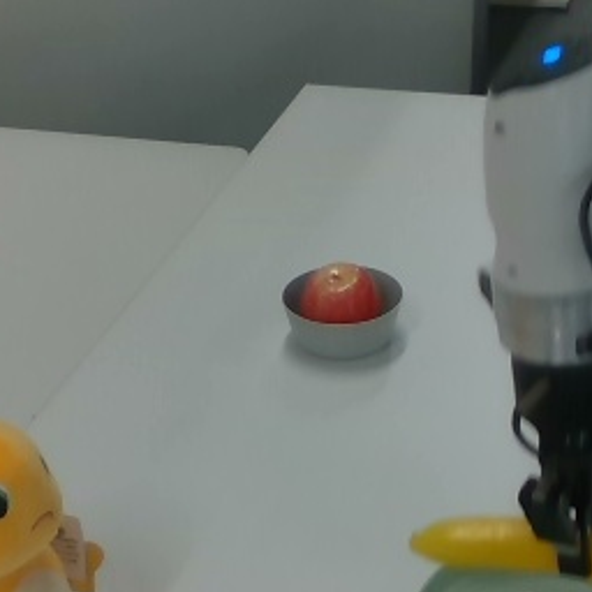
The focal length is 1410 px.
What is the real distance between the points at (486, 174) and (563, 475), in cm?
20.6
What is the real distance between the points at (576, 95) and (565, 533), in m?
0.289
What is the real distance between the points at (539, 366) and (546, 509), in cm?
9.4
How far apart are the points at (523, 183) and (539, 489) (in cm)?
20.2
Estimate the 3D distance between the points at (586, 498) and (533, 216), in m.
0.212
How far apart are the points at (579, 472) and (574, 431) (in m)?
0.041
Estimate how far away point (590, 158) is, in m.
0.797
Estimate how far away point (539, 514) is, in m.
0.921
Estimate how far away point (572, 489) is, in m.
0.951
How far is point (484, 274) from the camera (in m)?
0.940
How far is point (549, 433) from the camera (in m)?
0.906
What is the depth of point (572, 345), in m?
0.858
